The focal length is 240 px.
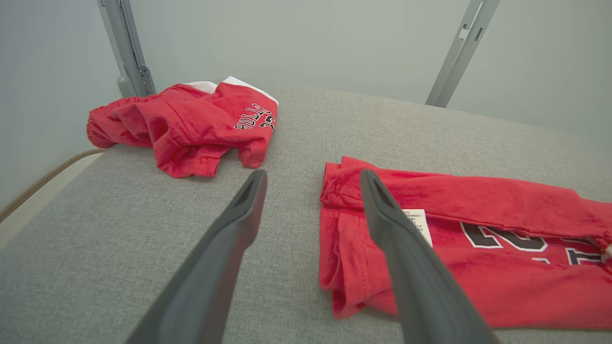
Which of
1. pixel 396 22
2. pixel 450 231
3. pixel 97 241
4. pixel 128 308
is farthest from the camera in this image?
pixel 396 22

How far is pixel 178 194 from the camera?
0.226 m

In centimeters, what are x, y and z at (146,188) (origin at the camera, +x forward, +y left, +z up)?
(23.0, 15.9, -2.4)

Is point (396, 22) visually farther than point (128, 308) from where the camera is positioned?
Yes

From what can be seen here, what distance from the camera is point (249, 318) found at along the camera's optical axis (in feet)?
0.535

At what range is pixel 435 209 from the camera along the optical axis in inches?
8.25

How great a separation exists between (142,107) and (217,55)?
2.051 feet

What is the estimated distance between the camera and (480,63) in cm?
68.5

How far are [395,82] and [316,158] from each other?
598mm

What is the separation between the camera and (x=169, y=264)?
7.10 inches

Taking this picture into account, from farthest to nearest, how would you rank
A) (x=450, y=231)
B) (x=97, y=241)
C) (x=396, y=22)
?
1. (x=396, y=22)
2. (x=450, y=231)
3. (x=97, y=241)

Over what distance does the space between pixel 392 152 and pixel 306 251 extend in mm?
180

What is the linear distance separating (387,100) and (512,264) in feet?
1.150

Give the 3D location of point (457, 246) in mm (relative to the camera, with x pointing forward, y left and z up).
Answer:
(204, -135, -74)

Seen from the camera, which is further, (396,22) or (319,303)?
(396,22)

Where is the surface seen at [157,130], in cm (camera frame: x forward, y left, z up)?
(22.7, 14.6, 3.3)

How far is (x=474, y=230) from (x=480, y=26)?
2.246 ft

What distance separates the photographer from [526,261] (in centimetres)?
19.4

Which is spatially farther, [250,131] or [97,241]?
[250,131]

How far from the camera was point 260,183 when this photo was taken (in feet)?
0.324

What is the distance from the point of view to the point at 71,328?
14.8cm

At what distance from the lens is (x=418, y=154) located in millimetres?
309

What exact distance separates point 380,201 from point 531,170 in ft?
1.199
